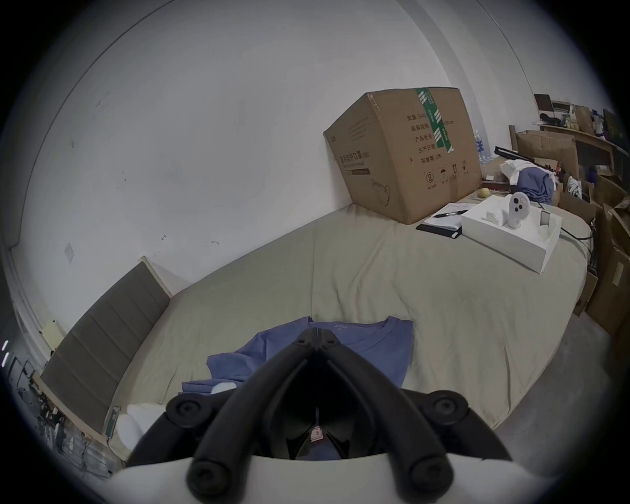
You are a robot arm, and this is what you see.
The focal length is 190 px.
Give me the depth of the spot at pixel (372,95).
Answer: The spot at pixel (372,95) is at a depth of 44.5 cm.
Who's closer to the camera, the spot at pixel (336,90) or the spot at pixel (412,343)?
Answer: Out of the spot at pixel (336,90) and the spot at pixel (412,343), closest to the camera is the spot at pixel (412,343).
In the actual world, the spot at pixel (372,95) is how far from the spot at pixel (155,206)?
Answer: distance from the spot at pixel (372,95) to the spot at pixel (155,206) is roughly 134.5 cm
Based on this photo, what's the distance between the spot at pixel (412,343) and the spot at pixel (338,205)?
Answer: The vector from the spot at pixel (412,343) to the spot at pixel (338,205) has a length of 100.5 cm.
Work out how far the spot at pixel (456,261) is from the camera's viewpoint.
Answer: From the lens, the spot at pixel (456,261) is about 38.0 cm away.
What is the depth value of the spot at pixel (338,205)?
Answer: The distance from the camera to the spot at pixel (338,205) is 116.6 cm.
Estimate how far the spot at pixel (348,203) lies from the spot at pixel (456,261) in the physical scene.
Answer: From the spot at pixel (456,261) to the spot at pixel (348,203) it is 87.6 cm.
